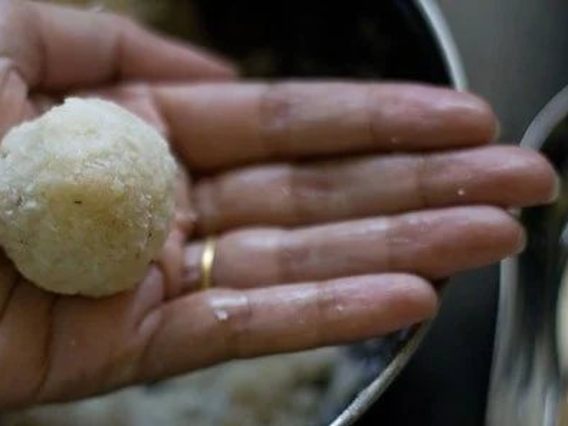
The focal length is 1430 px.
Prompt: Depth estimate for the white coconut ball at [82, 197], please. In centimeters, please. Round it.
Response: 28

